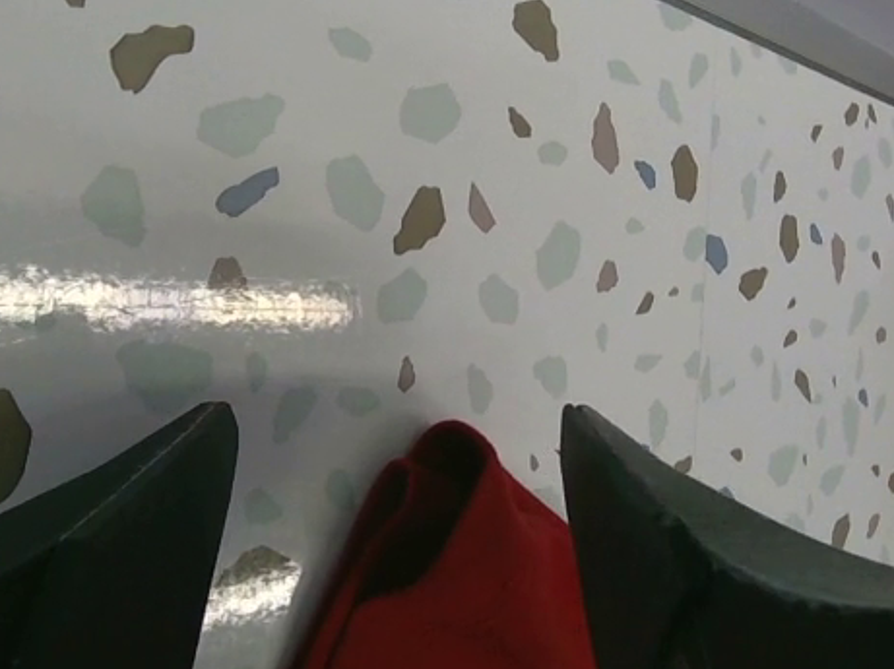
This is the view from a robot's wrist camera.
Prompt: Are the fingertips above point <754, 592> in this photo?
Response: yes

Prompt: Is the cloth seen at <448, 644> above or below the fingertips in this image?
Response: below

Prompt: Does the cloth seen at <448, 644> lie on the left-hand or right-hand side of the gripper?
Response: right

